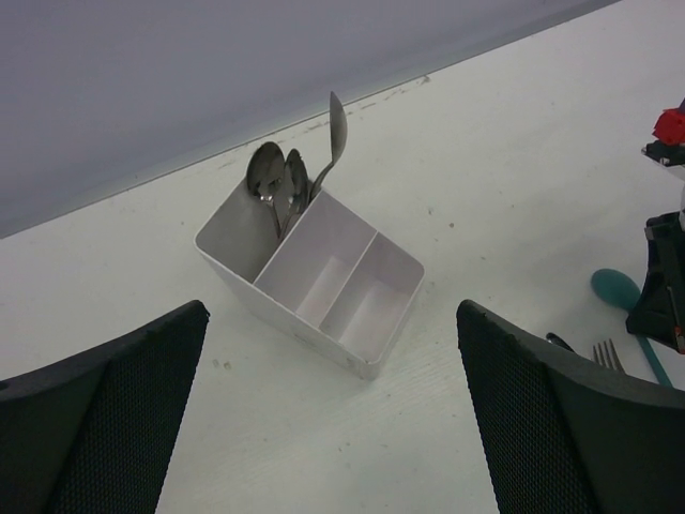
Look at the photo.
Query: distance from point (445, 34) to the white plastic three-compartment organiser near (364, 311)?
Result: 39.8 centimetres
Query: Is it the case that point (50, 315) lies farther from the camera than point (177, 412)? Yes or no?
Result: yes
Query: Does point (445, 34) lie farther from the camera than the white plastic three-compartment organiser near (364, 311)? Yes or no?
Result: yes
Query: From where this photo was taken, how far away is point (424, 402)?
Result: 35.9 centimetres
